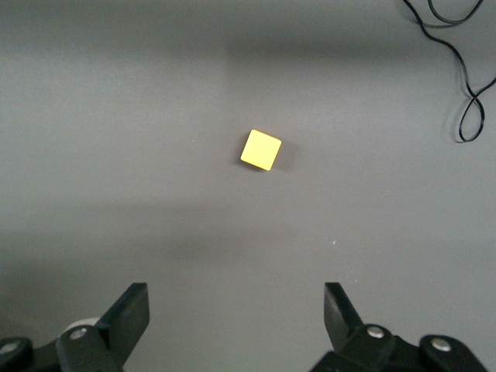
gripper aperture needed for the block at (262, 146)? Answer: Something like 5.0 centimeters.
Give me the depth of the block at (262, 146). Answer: Depth: 46.7 centimeters.
